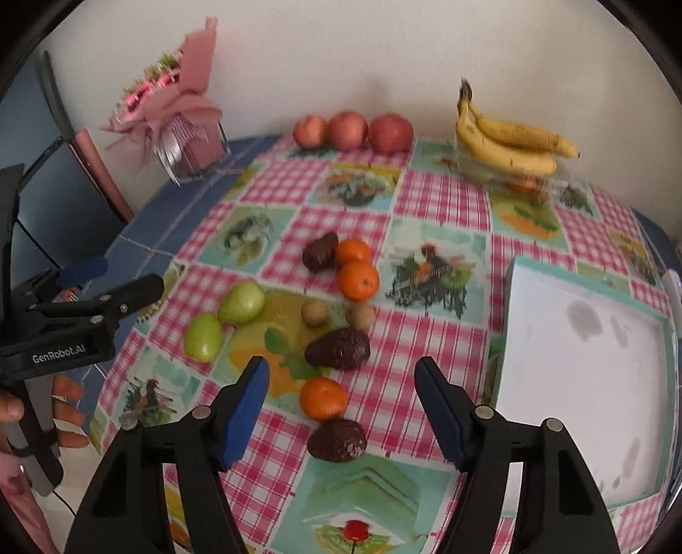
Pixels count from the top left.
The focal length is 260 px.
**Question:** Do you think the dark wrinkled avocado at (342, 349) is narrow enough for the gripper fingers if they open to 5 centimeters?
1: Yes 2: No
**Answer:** 1

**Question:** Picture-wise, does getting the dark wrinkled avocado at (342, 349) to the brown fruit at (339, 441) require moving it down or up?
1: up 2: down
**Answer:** 2

